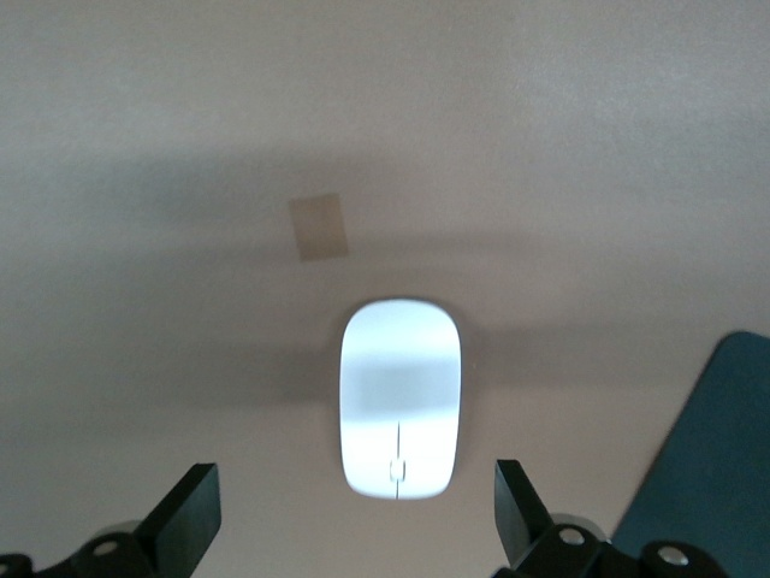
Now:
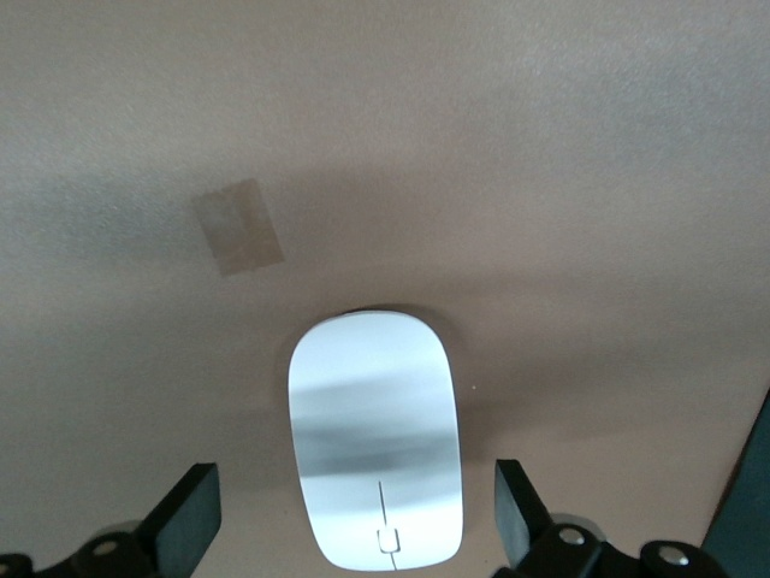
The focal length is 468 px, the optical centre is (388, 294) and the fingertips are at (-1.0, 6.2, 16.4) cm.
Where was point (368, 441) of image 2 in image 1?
[395, 393]
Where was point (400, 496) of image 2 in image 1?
[412, 435]
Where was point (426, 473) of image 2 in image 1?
[433, 422]
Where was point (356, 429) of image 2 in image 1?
[387, 386]
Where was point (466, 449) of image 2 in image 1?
[464, 410]
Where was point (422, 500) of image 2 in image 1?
[428, 440]
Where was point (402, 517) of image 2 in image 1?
[411, 451]
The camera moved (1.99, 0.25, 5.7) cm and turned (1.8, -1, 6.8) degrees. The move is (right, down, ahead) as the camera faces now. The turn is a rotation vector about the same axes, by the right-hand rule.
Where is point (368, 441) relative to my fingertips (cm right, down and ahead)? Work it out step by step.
In image 1: (395, 393)
Lens distortion: small
Corrected for the turn = (395, 393) rotated by (-1.8, 1, -6.8) degrees = (416, 406)
Disparity in x = 416 - 368 = 48 px
Pixels from centre = 416 - 388 = 28 px
Depth = (focal length * move right - pixels from centre * move ahead) / disparity = (468 * 1.99 - 28 * 5.7) / 48 = (931.32 - 159.6) / 48 = 771.72 / 48 = 16.1 cm
Right of the camera = (x - centre x) * depth / focal length = (368 - 388) * 16.1 / 468 = -0.7 cm
Down from the camera = (y - centre y) * depth / focal length = (441 - 294) * 16.1 / 468 = 5.1 cm
From the fingertips = (right, down, depth) - fingertips = (-0.7, 5.1, 16.1) - (-1.0, 6.2, 16.4) = (0.3, -1.1, -0.3) cm
Would closing now pinch that exact spot? maybe
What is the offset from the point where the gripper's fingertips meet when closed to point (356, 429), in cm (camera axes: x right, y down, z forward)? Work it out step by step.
In image 1: (387, 386)
Lens distortion: small
Corrected for the turn = (387, 386) rotated by (-1.8, 1, -6.8) degrees = (407, 400)
Disparity in x = 407 - 356 = 51 px
Pixels from centre = 407 - 388 = 19 px
Depth = (focal length * move right - pixels from centre * move ahead) / disparity = (468 * 1.99 - 19 * 5.7) / 51 = (931.32 - 108.3) / 51 = 823.02 / 51 = 16.1 cm
Right of the camera = (x - centre x) * depth / focal length = (356 - 388) * 16.1 / 468 = -1.1 cm
Down from the camera = (y - centre y) * depth / focal length = (429 - 294) * 16.1 / 468 = 4.6 cm
From the fingertips = (right, down, depth) - fingertips = (-1.1, 4.6, 16.1) - (-1.0, 6.2, 16.4) = (-0.1, -1.6, -0.3) cm
Would closing now pinch that exact spot? maybe
